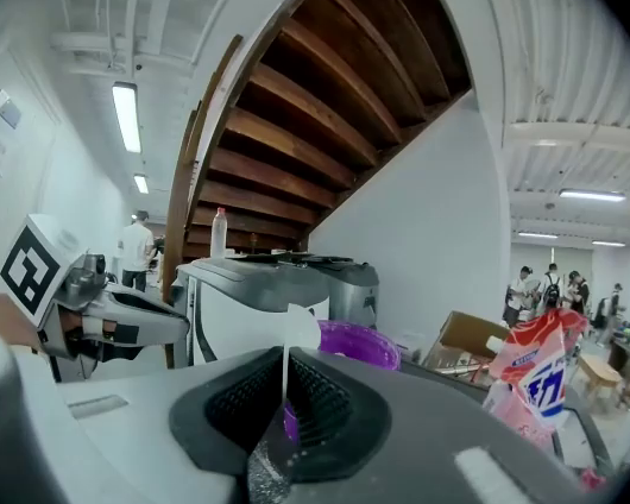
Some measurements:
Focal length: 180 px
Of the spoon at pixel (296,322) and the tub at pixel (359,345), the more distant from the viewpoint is the tub.
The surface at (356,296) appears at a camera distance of 1049 mm.
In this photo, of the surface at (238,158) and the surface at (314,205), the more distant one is the surface at (314,205).
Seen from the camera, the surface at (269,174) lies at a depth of 1209 mm.
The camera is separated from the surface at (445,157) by 1114 mm.
